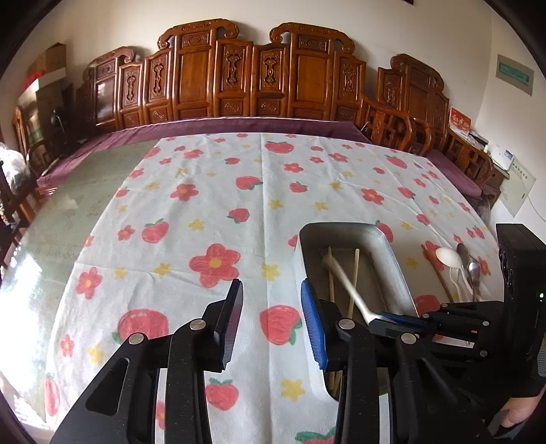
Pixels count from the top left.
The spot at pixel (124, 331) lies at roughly 18.9 cm from the camera.
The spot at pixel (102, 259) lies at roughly 25.5 cm from the camera.
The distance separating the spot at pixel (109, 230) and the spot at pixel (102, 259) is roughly 6.5 cm.
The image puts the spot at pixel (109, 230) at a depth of 29.6 cm.
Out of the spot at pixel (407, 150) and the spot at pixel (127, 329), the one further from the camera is the spot at pixel (407, 150).
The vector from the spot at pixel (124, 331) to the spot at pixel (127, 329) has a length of 0.5 cm.
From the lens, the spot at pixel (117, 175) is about 42.2 cm away.
